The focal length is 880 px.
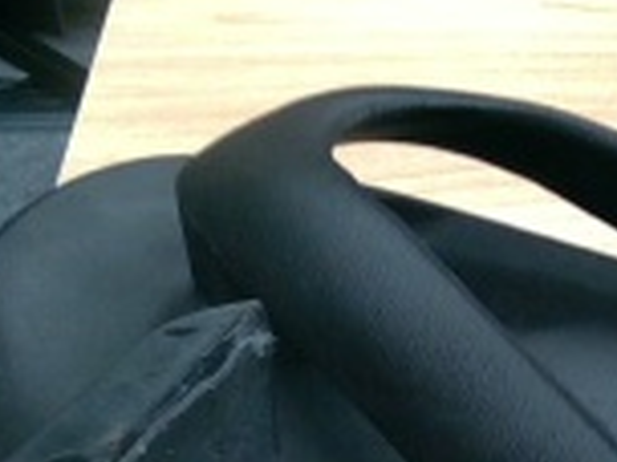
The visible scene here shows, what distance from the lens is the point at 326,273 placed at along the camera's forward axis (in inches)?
5.41

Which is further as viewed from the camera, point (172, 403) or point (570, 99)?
point (570, 99)

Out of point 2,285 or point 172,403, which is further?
point 2,285

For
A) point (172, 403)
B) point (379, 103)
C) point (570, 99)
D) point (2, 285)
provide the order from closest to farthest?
point (172, 403)
point (379, 103)
point (2, 285)
point (570, 99)

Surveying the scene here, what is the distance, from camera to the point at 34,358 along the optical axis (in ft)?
0.625

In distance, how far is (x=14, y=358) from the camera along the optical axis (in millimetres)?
191

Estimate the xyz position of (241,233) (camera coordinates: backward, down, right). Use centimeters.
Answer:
(-15.1, 0.1, -1.0)

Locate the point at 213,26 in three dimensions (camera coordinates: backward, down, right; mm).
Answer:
(-333, -71, -31)

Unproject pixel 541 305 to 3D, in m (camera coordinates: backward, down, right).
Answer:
(-0.188, 0.016, 0.051)

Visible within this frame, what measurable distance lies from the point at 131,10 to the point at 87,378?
19.6 cm

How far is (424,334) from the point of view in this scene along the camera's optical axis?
0.126m

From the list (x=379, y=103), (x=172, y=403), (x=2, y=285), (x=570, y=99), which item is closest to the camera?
(x=172, y=403)

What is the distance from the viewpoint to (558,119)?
0.183 metres

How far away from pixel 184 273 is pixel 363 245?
0.076 m

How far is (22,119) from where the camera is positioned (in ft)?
4.534

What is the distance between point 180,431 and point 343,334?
0.185 feet

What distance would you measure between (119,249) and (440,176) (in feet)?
0.298

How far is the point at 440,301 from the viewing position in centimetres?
12.9

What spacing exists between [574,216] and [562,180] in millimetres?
51

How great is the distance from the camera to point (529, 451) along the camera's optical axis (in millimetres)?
114

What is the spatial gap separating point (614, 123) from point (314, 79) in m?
0.099

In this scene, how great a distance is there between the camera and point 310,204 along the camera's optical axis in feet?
0.478
